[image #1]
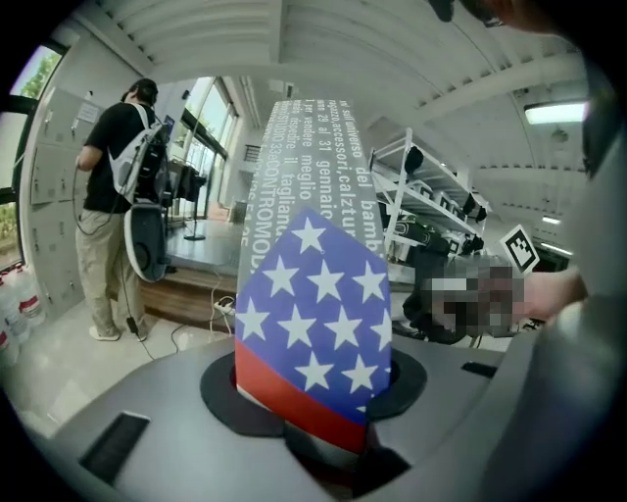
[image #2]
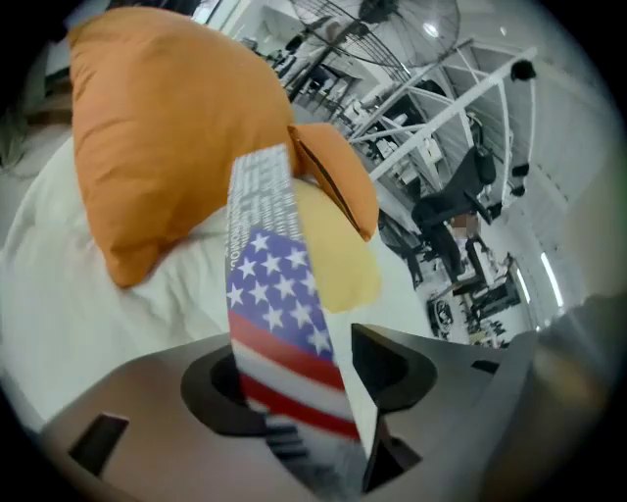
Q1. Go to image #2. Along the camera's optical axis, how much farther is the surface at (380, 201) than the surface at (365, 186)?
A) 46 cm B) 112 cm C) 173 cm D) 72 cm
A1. D

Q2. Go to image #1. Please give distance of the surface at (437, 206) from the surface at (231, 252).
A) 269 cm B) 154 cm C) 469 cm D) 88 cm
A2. A

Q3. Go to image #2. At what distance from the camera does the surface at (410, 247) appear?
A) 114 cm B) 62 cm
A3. A

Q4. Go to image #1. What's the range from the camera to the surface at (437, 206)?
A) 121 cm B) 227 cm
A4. A

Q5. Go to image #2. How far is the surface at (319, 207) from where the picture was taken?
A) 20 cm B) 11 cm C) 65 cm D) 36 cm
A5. D

